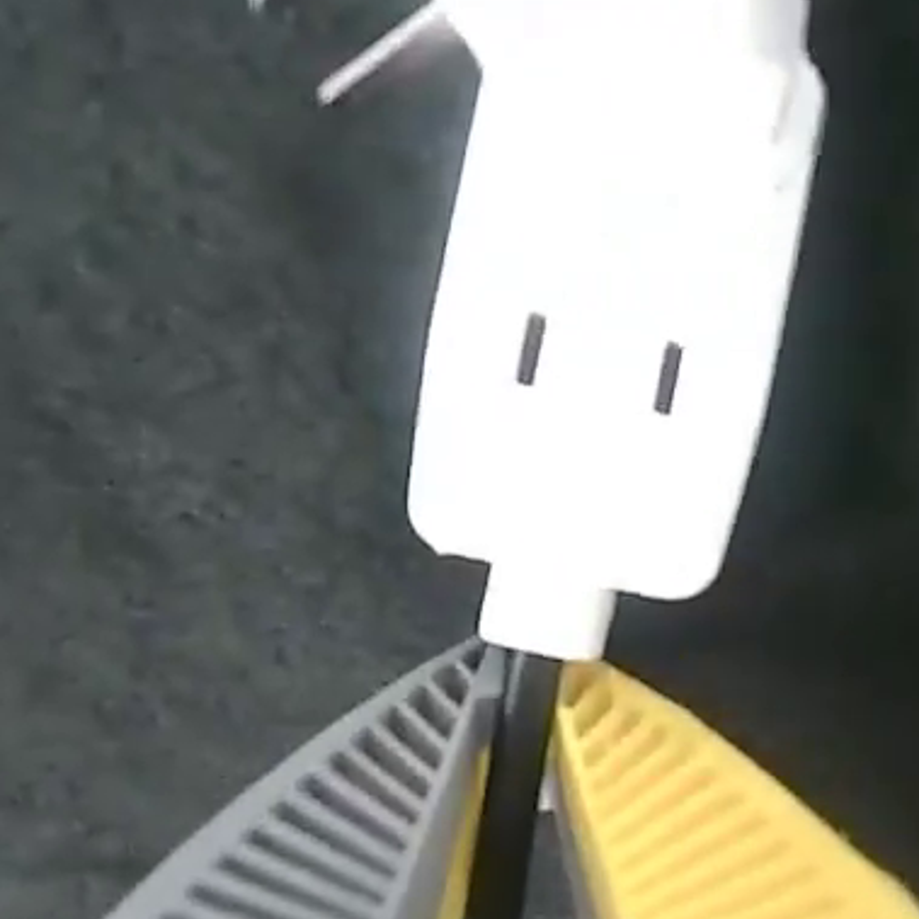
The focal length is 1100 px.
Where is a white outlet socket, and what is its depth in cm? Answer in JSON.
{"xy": [602, 335], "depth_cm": 10.0}
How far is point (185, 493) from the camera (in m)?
0.137
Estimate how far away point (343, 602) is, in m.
0.137
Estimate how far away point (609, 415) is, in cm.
10.1
